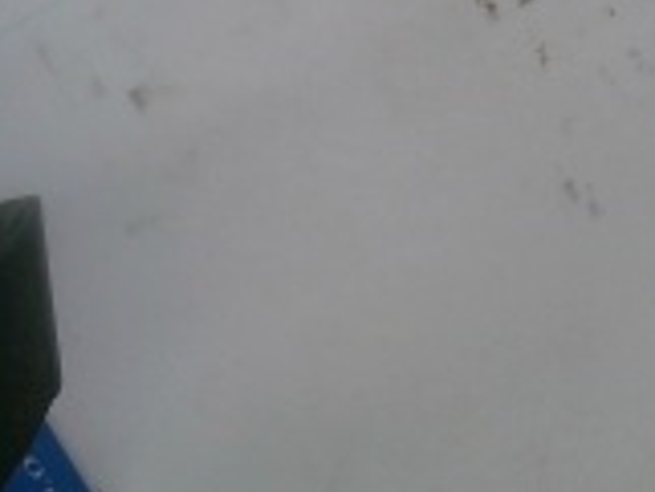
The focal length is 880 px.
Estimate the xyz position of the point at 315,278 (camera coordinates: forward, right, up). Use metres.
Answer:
(0.287, -0.004, -0.010)

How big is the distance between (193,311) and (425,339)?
0.07 meters

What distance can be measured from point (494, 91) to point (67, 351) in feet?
0.53

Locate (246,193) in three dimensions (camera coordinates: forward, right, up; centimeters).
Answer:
(28.4, -2.6, 1.7)

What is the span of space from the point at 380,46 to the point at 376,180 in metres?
0.04

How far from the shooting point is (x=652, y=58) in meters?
0.29

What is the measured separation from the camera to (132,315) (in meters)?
0.28

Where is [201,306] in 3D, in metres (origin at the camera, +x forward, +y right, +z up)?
(0.286, -0.040, -0.019)

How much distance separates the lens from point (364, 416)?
29.0cm

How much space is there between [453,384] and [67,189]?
0.14 metres

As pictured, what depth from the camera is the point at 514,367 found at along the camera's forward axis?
11.45 inches

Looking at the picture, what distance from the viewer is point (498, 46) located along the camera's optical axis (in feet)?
0.93

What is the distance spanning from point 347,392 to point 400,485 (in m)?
0.04

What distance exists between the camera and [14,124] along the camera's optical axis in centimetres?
28.0

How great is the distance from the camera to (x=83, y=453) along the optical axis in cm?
28.7

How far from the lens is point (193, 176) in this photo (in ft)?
0.93

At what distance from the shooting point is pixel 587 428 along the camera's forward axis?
0.29 meters

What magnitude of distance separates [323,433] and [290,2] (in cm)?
14.0
